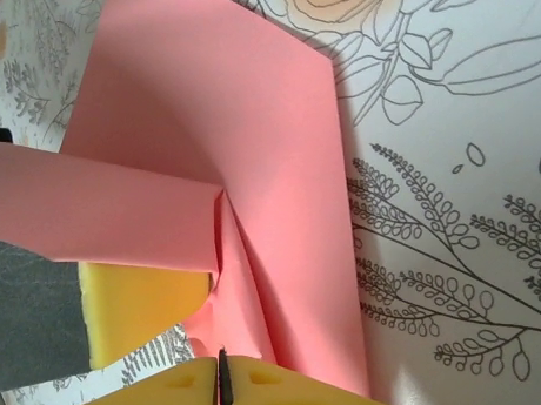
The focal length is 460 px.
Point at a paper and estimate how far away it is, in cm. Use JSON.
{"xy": [227, 107], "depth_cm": 13.5}
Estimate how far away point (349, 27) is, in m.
0.103
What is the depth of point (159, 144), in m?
0.162
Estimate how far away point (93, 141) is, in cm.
18.1
